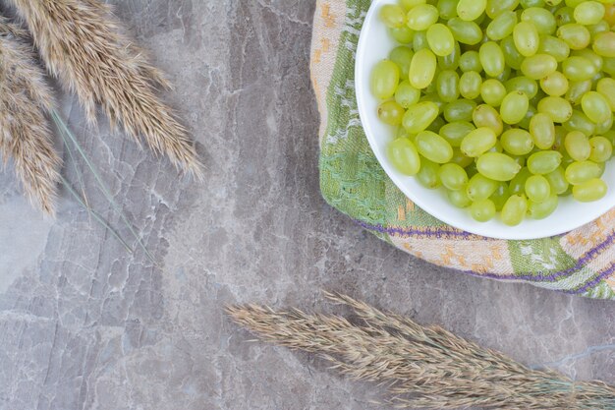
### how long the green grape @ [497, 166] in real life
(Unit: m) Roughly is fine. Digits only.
0.02

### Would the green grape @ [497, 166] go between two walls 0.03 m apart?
yes

